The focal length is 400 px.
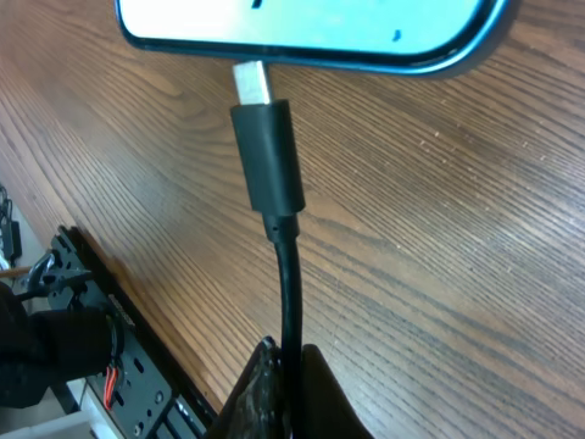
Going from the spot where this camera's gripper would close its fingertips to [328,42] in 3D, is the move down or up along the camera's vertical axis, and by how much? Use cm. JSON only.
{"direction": "up", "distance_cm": 5.9}

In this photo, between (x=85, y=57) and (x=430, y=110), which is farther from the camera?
(x=85, y=57)

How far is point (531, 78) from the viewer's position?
23.9 cm

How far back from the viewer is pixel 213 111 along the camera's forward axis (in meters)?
0.374

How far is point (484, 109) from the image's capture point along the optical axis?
25.2 centimetres

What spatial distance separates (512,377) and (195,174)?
11.72 inches

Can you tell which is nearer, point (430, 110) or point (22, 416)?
point (430, 110)

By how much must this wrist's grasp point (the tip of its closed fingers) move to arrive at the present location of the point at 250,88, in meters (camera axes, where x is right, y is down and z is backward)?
(-0.009, -0.058, 0.024)

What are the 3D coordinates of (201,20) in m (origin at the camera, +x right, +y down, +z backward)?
(-0.016, -0.034, -0.068)

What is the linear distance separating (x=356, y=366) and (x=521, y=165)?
17.1 cm

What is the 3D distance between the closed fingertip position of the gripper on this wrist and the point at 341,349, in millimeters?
202

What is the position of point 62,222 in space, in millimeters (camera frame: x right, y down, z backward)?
(-280, 4, -484)

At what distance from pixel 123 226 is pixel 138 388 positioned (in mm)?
166

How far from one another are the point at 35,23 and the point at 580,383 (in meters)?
0.744

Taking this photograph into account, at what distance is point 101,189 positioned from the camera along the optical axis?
450 millimetres

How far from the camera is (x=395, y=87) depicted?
0.932 feet

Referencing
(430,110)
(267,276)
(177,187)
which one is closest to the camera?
(430,110)

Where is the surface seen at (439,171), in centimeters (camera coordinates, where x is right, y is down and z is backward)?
(9.8, -3.2, -26.2)

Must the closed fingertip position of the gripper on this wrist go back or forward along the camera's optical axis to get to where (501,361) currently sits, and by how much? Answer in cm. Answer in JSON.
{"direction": "forward", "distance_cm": 13.7}

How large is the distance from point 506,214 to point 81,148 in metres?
0.463

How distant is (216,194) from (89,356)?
0.175 meters

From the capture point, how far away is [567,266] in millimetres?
221

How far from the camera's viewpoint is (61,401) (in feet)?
5.871

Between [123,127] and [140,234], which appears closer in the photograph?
[140,234]

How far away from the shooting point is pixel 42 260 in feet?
1.470

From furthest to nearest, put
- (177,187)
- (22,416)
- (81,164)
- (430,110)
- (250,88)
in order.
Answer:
(22,416)
(81,164)
(177,187)
(430,110)
(250,88)

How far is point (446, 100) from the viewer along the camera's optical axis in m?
0.265
